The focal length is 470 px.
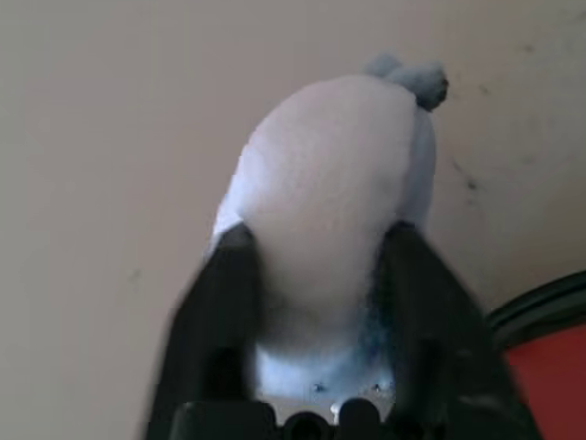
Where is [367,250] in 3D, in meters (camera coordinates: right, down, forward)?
(0.017, 0.007, 0.107)

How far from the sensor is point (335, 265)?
0.11 m

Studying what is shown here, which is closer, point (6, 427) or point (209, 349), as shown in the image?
point (209, 349)

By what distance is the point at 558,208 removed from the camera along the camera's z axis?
177 millimetres

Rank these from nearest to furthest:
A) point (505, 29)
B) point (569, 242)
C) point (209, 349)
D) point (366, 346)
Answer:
point (209, 349) → point (366, 346) → point (569, 242) → point (505, 29)

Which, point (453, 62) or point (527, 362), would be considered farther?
point (453, 62)

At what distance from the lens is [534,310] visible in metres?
0.15

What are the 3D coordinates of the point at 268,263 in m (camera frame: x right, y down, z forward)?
(-0.006, 0.010, 0.111)

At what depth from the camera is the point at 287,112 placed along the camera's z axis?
121mm

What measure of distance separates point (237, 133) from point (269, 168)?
16.4 centimetres

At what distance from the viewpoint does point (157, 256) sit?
0.24 meters

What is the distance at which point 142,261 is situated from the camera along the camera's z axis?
0.814 ft

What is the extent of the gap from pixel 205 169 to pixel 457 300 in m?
0.20

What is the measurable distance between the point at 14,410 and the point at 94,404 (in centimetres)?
5.0

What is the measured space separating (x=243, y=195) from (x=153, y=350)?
5.01 inches

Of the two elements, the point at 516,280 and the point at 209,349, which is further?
the point at 516,280

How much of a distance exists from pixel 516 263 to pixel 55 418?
212 mm

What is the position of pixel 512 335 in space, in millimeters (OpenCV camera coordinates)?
(71, 37, 152)

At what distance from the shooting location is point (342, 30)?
28.6 centimetres

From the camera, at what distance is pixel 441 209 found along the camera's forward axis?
0.20 metres

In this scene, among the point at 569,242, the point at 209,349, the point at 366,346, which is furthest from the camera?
the point at 569,242

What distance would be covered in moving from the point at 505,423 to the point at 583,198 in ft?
0.47

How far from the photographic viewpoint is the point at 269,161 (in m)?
0.12
